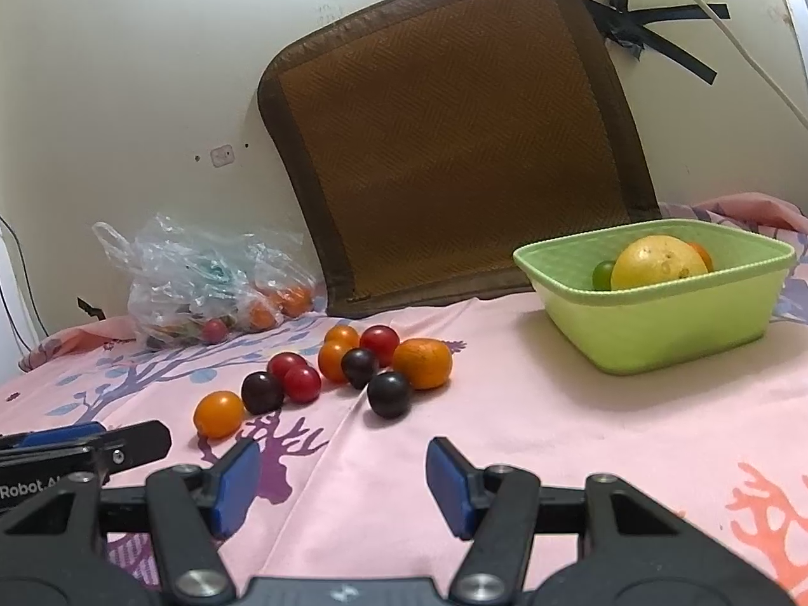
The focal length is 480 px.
In the wrist camera image, does the dark tomato at column 262, row 390 need to be moved right or left to be at the brown cushion at column 455, row 124? Answer: right
Regarding the picture, is the dark tomato at column 262, row 390 down or up from the large yellow fruit at column 657, row 259? Answer: down
To get the dark tomato at column 262, row 390 to the brown cushion at column 455, row 124, which way does it have to go in the frame: down or up? Answer: up
Is the dark tomato at column 262, row 390 narrow enough relative to a 4.4 centimeters gripper opening? Answer: yes
